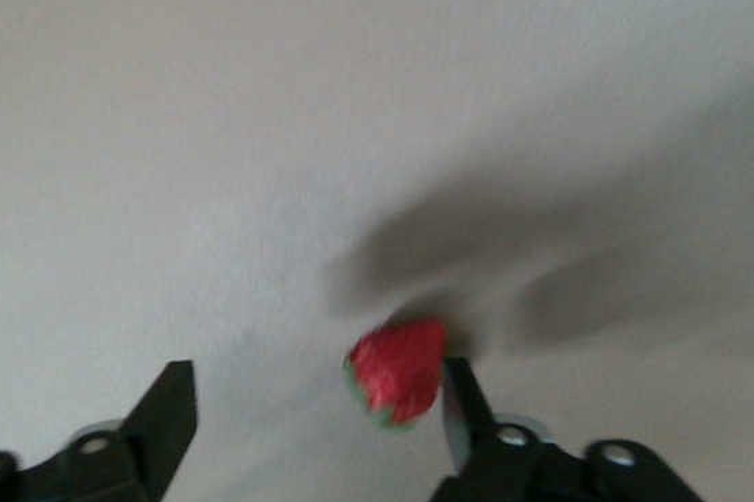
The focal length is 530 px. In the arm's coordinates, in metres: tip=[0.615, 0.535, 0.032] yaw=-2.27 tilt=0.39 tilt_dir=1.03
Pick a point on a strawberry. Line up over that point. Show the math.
Strawberry: at (394, 364)
Going straight down, the gripper lands at: (353, 335)
Offset right in the image ≈ 0.023 m
Offset up in the image ≈ 0.005 m (measured parallel to the ground, though from here the point appears below the landing spot)
Image right, in the arm's axes = (cos(yaw), sin(yaw)) = (cos(-2.27), sin(-2.27)) = (-0.644, -0.765)
Image up, in the arm's axes = (-sin(yaw), cos(yaw)) = (0.765, -0.644)
Move = offset right · image right + offset up · image up = 0.023 · (-0.644, -0.765) + 0.005 · (0.765, -0.644) = (-0.011, -0.021) m
New position = tip + move = (0.615, 0.535) + (-0.011, -0.021) = (0.604, 0.514) m
Distance to move = √((-0.011)² + (-0.021)²) = 0.024 m
Lined up before the move (within 0.02 m)? 0.024 ≥ 0.02, so no
